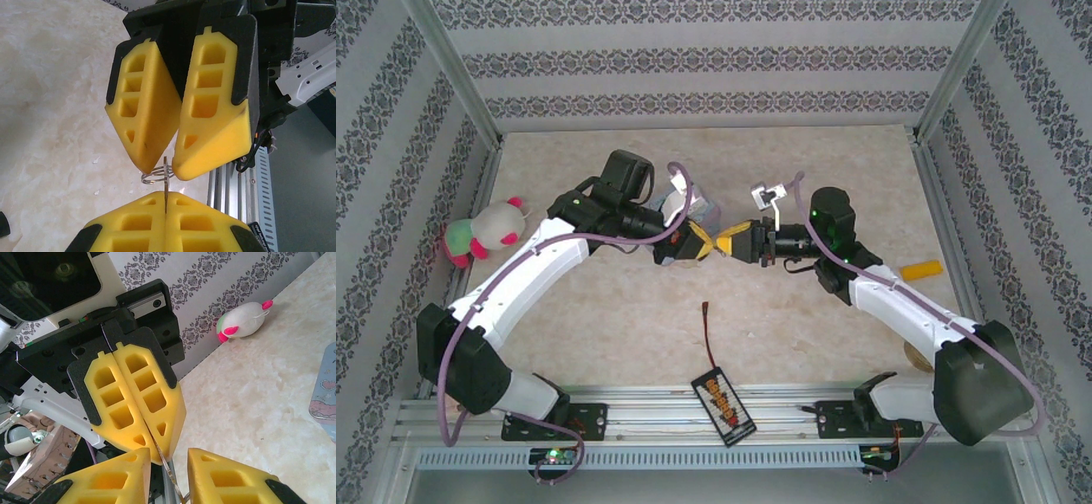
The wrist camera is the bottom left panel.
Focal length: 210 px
Question: Find the depth of point column 298, row 340. Answer in centimetres.
Answer: 45.0 cm, roughly.

Question: What depth does the camera see the pale-blue tin at column 326, row 390 at, in centimetres?
Answer: 25.8 cm.

Question: what's the real distance point column 298, row 340 to the pale-blue tin at column 326, row 390
Answer in centimetres.
Answer: Best guess: 23.3 cm.

Question: How much depth separates point column 163, row 391 from point column 243, row 307, in centimetres?
Answer: I'd say 44.8 cm.

Question: Find the depth of point column 172, row 491. Answer in centimetres.
Answer: Roughly 42.1 cm.

